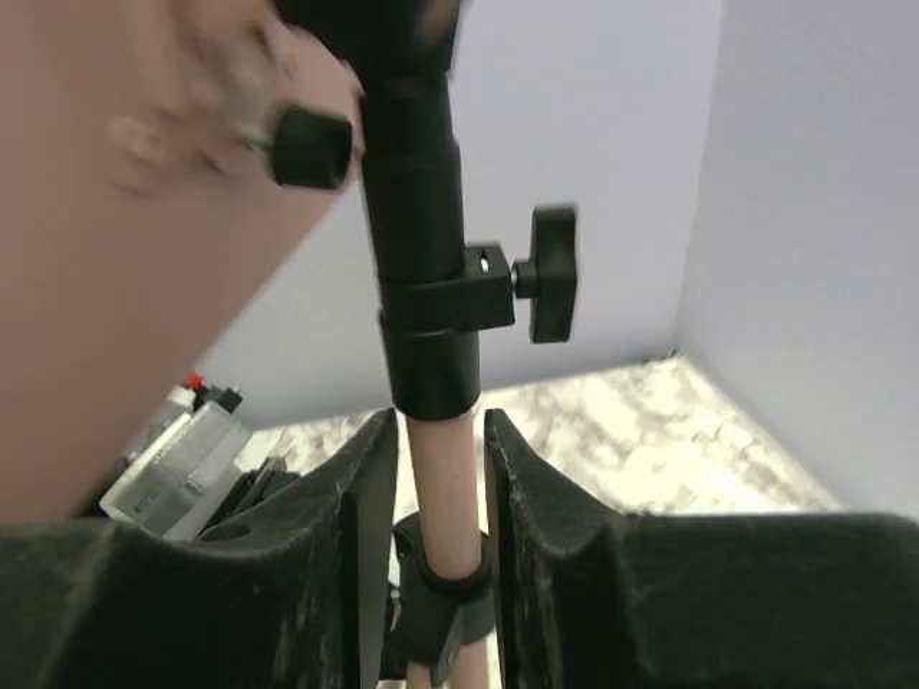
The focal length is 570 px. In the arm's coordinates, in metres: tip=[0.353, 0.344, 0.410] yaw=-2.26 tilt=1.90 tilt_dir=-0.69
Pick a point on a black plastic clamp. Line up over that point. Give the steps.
Black plastic clamp: at (445, 616)
Where the gripper would land: (450, 611)
Offset right in the image ≈ -0.001 m
Offset up in the image ≈ -0.002 m
Image right, in the arm's axes = (cos(yaw), sin(yaw)) = (cos(-2.26), sin(-2.26)) = (-0.636, -0.772)
Image up, in the arm's axes = (-sin(yaw), cos(yaw)) = (0.772, -0.636)
Move = offset right × image right + offset up × image up = -0.001 × (-0.636, -0.772) + (-0.002) × (0.772, -0.636) = (-0.001, 0.002) m
Goal = tip + move = (0.353, 0.344) + (-0.001, 0.002) = (0.352, 0.346) m
Distance to move = √((-0.001)² + 0.002²) = 0.002 m
Lined up before the move (within 0.02 m)? 0.002 < 0.02, so yes
